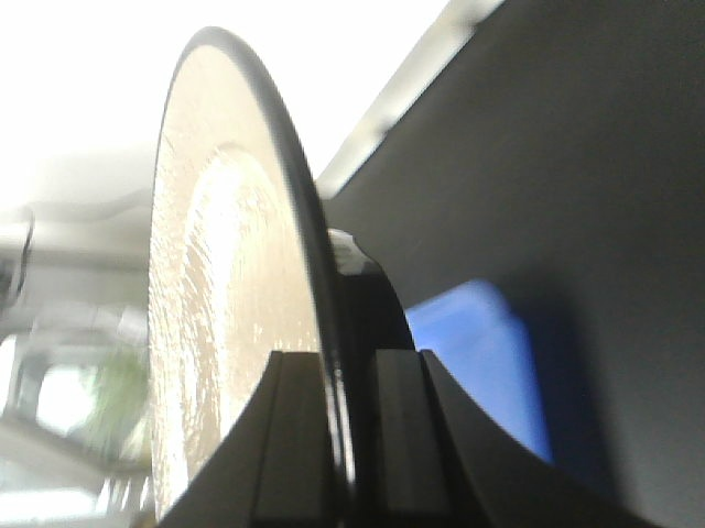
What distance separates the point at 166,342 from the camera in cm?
23.7

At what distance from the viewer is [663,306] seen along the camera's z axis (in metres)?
0.265

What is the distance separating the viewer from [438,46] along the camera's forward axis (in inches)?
18.83

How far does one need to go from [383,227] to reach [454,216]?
0.133 meters

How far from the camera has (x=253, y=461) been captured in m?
0.076

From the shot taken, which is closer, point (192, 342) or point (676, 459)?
point (192, 342)

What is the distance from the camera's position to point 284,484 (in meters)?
0.072

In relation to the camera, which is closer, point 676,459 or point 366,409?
point 366,409

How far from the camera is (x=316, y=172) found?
0.720 m

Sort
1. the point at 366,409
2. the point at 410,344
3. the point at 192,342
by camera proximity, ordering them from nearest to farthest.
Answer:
1. the point at 366,409
2. the point at 410,344
3. the point at 192,342

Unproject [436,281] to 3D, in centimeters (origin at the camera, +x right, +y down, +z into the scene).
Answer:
(6.9, 2.9, 45.0)

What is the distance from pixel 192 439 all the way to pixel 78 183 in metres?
0.864

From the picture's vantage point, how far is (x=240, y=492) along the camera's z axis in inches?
2.77

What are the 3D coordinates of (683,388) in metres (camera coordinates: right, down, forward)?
(0.150, 0.065, 0.251)

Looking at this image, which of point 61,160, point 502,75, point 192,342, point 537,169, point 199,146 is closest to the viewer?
point 199,146

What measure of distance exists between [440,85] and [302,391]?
43.6 centimetres

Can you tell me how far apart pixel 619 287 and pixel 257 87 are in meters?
0.239

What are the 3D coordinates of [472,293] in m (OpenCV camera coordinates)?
(0.087, 0.034, 0.399)

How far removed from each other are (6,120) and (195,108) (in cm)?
79.7

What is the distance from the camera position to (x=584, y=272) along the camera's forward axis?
1.018 feet

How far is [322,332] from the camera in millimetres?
94

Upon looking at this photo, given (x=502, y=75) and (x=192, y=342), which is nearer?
(x=192, y=342)

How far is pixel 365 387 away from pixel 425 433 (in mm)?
13
